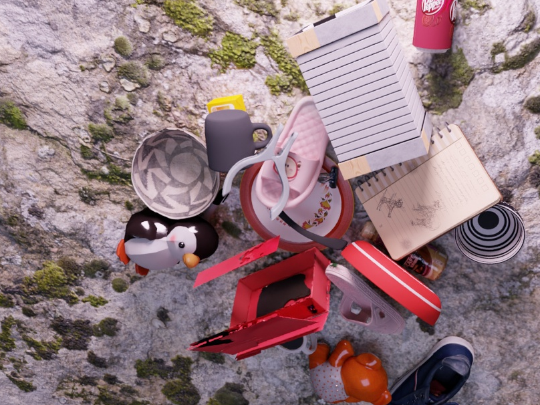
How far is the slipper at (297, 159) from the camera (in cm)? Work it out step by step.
Edge pixels: (315, 104), (260, 201)
Real size parallel to the image plane ≈ 20.3 cm
Size in pixels = sqrt((315 - 260)^2 + (201 - 104)^2) = 112 px
Focal length ≈ 610 px
Distance from the camera = focal length * real size / size in pixels = 610 * 20.3 / 112 = 110.6 cm
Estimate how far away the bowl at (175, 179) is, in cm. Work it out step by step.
Edge pixels: (174, 128), (174, 219)
Real size parallel to the image plane ≈ 18.0 cm
Size in pixels = 219 - 128 = 91 px
Distance from the camera = focal length * real size / size in pixels = 610 * 18.0 / 91 = 120.7 cm
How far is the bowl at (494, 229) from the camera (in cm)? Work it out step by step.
Edge pixels: (463, 253), (522, 218)
Real size parallel to the image plane ≈ 12.4 cm
Size in pixels = sqrt((522 - 463)^2 + (253 - 218)^2) = 69 px
Distance from the camera = focal length * real size / size in pixels = 610 * 12.4 / 69 = 109.6 cm
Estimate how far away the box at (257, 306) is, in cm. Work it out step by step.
Edge pixels: (189, 346), (329, 292)
Real size parallel to the image plane ≈ 28.3 cm
Size in pixels = sqrt((329 - 189)^2 + (346 - 292)^2) = 150 px
Distance from the camera = focal length * real size / size in pixels = 610 * 28.3 / 150 = 115.1 cm
